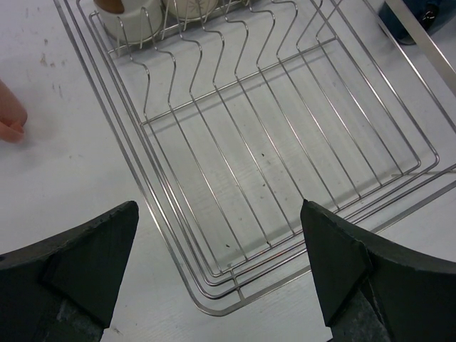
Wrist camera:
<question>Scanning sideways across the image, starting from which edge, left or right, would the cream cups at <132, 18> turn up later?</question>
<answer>Right.</answer>
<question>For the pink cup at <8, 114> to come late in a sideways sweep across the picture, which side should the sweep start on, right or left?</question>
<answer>Right.</answer>
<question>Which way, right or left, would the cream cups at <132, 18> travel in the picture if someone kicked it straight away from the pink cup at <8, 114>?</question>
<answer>Right.</answer>
